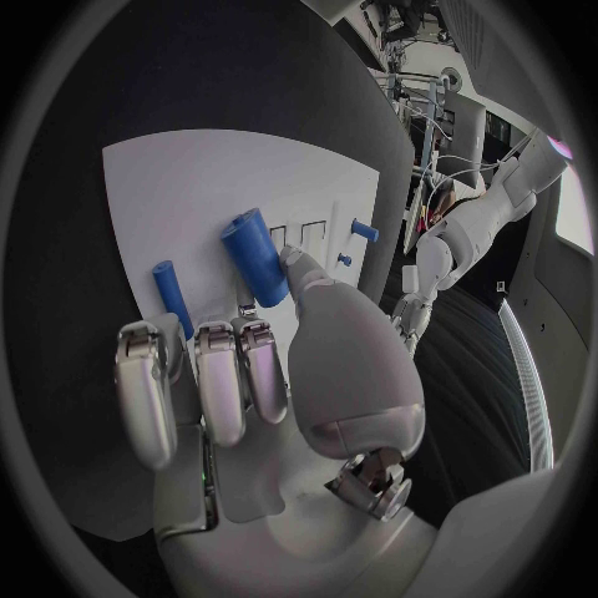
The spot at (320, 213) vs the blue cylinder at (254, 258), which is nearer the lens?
the blue cylinder at (254, 258)
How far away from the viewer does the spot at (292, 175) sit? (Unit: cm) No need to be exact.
about 15 centimeters
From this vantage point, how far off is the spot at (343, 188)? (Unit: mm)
about 215 millimeters
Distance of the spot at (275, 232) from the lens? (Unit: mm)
about 159 millimeters
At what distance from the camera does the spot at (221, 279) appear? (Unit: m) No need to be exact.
about 0.14 meters
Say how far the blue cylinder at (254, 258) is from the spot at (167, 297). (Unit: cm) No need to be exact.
about 7 centimeters
